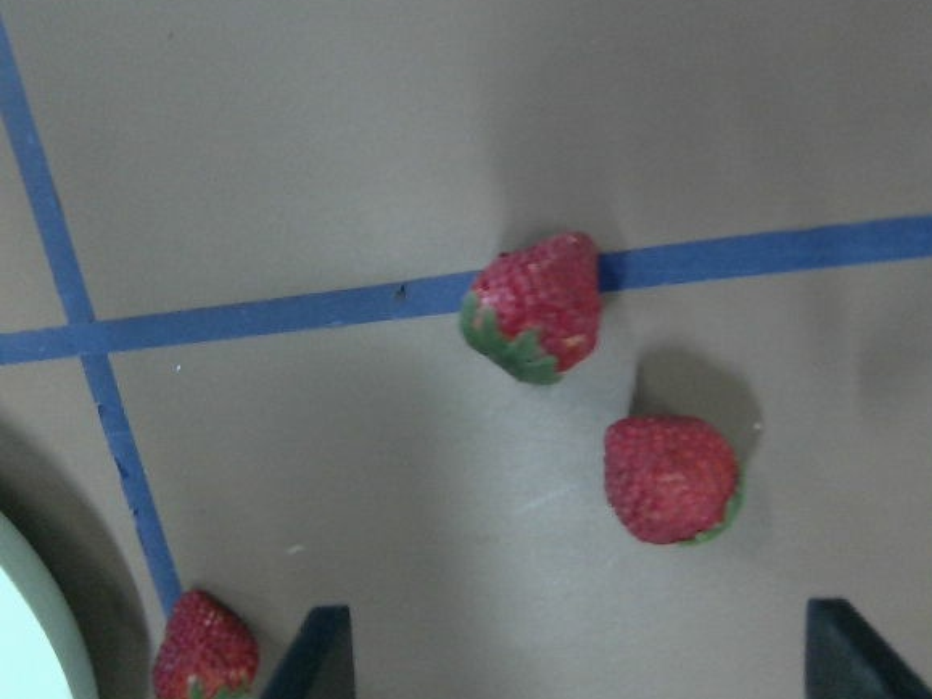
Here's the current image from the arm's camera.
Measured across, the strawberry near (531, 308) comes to 32 mm.
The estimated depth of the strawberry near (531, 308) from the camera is 162 mm.
